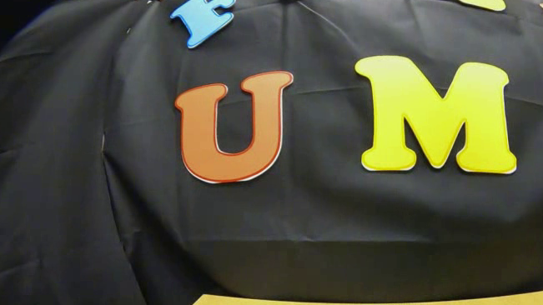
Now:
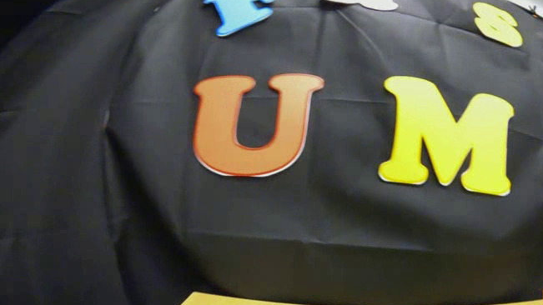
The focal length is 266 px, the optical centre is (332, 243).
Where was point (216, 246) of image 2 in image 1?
[216, 250]
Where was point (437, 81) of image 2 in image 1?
[414, 56]
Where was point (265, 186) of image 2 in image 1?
[252, 189]
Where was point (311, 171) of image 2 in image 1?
[293, 168]
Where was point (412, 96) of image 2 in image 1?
[387, 76]
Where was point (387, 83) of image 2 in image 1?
[358, 67]
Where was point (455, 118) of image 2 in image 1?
[441, 93]
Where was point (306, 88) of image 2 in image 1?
[277, 86]
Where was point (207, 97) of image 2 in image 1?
[186, 110]
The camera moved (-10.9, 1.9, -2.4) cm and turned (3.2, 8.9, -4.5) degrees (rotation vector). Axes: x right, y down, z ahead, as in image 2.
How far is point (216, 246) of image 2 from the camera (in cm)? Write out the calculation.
Same point in image 1: (216, 250)
Lens distortion: too large to triangulate
Depth ≈ 59.7 cm
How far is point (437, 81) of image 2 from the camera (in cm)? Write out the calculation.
Same point in image 1: (414, 56)
Lens distortion: too large to triangulate
Depth ≈ 49.3 cm
